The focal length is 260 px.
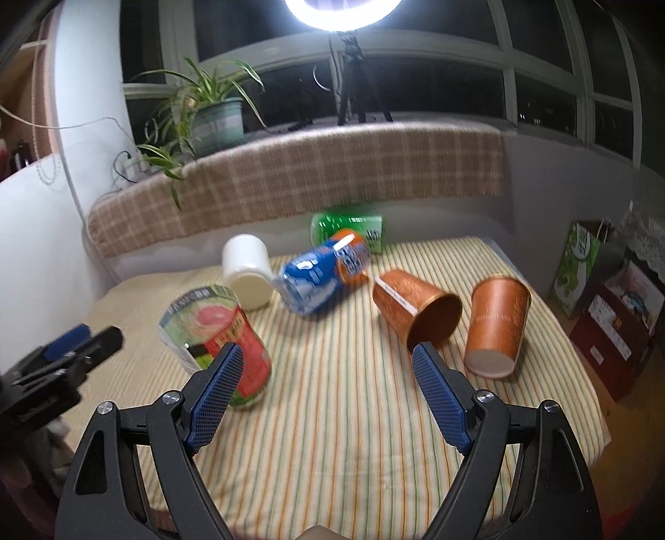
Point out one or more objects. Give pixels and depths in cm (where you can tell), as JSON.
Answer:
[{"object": "potted plant", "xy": [212, 121], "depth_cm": 42.7}, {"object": "plaid-covered ledge", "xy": [290, 178], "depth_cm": 39.3}, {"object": "green bottle", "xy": [330, 227]}, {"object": "orange paper cup", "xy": [415, 307], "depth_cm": 21.2}, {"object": "white cup", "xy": [247, 272], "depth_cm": 30.1}, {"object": "table", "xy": [332, 435], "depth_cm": 18.7}]

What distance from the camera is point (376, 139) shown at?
0.355m

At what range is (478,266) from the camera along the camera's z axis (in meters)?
0.337

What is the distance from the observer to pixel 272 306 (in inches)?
13.26

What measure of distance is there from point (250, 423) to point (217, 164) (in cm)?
38.7

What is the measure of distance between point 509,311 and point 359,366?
155mm

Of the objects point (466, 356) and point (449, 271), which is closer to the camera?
point (466, 356)

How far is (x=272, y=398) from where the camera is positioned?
225mm

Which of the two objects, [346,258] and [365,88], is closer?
[346,258]

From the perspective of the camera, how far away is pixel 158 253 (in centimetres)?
47.8

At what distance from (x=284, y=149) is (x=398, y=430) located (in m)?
0.399

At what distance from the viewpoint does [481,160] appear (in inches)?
14.08

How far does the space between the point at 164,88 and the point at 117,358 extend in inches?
41.60

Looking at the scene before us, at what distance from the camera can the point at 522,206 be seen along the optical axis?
40.9 centimetres

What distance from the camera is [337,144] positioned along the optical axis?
361mm

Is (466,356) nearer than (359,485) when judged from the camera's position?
No

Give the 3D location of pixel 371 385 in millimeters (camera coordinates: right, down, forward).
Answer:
(42, 103, 224)

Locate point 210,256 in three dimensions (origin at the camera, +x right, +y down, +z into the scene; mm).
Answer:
(-239, -39, 483)
